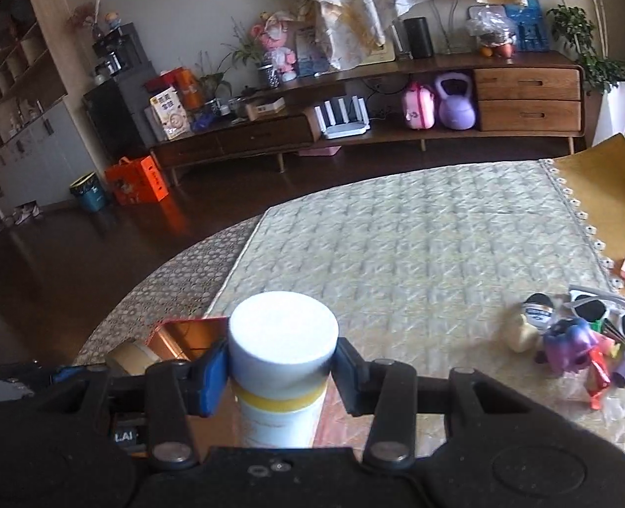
distance from camera to point column 4, row 126 (m) = 2.85
point column 115, row 136 distance from viewpoint (m) = 2.30
farther one between point column 562, row 166 and point column 46, row 86 = point column 46, row 86
